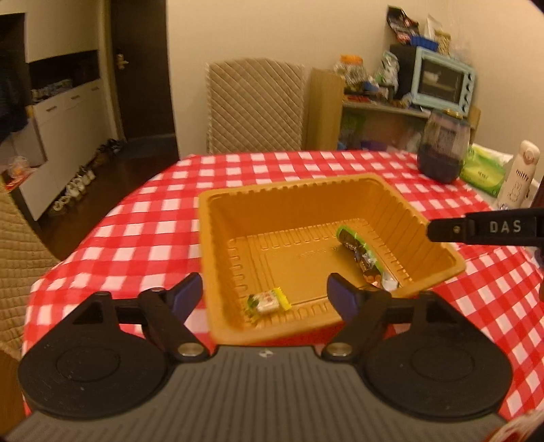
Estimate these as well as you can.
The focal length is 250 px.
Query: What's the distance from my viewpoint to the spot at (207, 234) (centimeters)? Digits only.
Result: 25.8
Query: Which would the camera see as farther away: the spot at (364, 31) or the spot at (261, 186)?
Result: spot at (364, 31)
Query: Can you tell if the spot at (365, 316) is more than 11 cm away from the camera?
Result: No
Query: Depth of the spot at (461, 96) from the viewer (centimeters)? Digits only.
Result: 95.9
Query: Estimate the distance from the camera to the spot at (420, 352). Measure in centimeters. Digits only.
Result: 5.2
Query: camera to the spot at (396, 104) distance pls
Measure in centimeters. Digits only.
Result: 98.4
